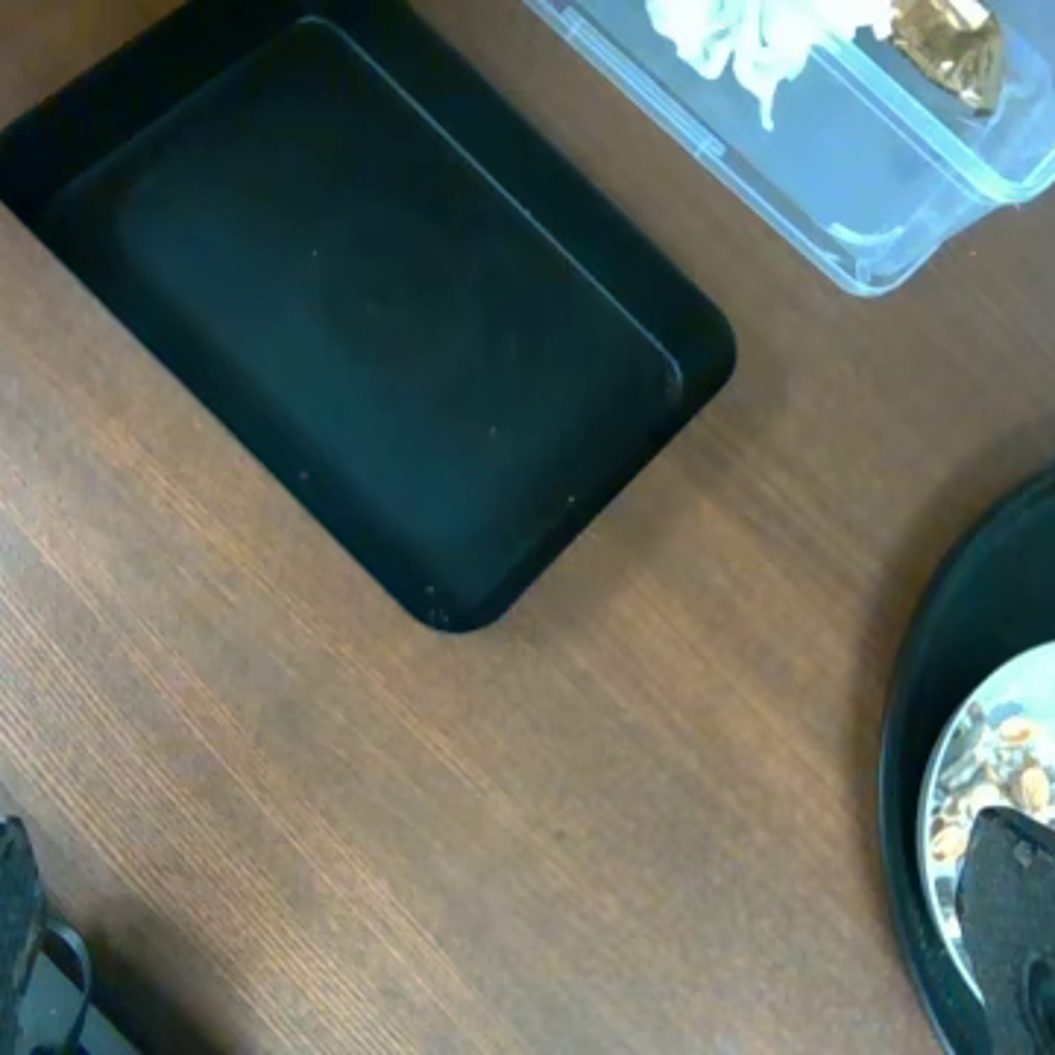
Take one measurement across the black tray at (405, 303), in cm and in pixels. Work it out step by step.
Physical size ~ 19.6 cm
Edges: (215, 409), (514, 111)
Size in the image = sqrt((514 - 215)**2 + (409 - 111)**2) = 422 px
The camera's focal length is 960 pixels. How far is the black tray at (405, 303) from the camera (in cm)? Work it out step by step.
Distance from the camera = focal length * physical size / size in the image = 960 * 19.6 / 422 = 44.6 cm
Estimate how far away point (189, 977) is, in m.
0.36
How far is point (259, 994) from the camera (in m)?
0.36
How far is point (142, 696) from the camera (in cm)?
37.6
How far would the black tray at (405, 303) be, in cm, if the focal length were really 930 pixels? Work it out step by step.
Distance from the camera = focal length * physical size / size in the image = 930 * 19.6 / 422 = 43.2 cm
